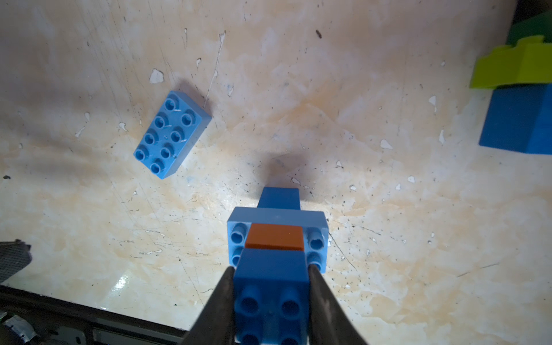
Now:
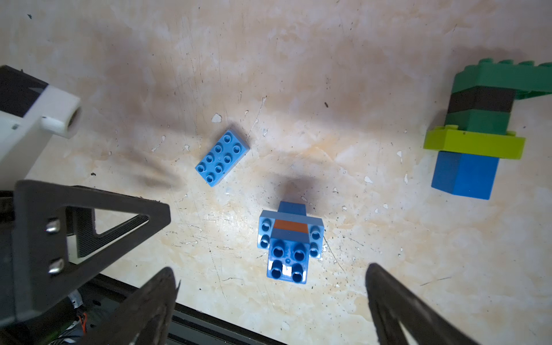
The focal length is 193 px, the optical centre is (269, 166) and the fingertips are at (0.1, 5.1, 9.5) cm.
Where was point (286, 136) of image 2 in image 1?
[262, 93]
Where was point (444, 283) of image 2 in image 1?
[489, 271]
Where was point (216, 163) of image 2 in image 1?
[162, 144]
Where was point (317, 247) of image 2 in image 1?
[319, 257]
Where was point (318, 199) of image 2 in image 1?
[316, 179]
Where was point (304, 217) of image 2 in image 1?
[297, 212]
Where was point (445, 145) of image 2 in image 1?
[520, 74]
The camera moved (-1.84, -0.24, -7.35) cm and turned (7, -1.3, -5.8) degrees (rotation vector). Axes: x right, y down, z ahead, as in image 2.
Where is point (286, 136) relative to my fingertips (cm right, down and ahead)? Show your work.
Match in image 1: (262, 93)
Lens distortion: small
With the camera's turn undone = (262, 93) rotated by (-7, 1.3, 5.8) degrees = (273, 119)
Shift in y = 119 - 136 = -17 px
Pixels from centre = 119 - 166 = -47 px
Depth = (focal length * move down - pixels from centre * move ahead) / shift = (193 * (-0.24) - (-47) * (-7.35)) / (-17) = (-46.32 - 345.45) / (-17) = -391.77 / (-17) = 23.0 cm
Right of the camera: about 2.0 cm
Down from the camera: about -3.3 cm
Offset = (right, down, depth) - fingertips = (2.0, -3.3, 23.0) - (0.1, 5.1, 9.5) = (1.9, -8.4, 13.5) cm
Between the fingers? no
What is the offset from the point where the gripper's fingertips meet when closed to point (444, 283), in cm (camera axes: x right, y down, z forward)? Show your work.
Match in image 1: (489, 271)
Lens distortion: small
With the camera's turn undone = (489, 271) rotated by (-7, 1.3, 5.8) degrees = (505, 333)
Shift in x = 505 - 444 = 61 px
Pixels from centre = 505 - 269 = 236 px
Depth = (focal length * move right - pixels from centre * move ahead) / shift = (193 * (-1.84) - 236 * (-7.35)) / 61 = (-355.12 - (-1734.6)) / 61 = 1379.48 / 61 = 22.6 cm
Right of the camera: about 20.5 cm
Down from the camera: about 12.8 cm
Offset = (right, down, depth) - fingertips = (20.5, 12.8, 22.6) - (0.1, 5.1, 9.5) = (20.4, 7.7, 13.1) cm
Between the fingers? no
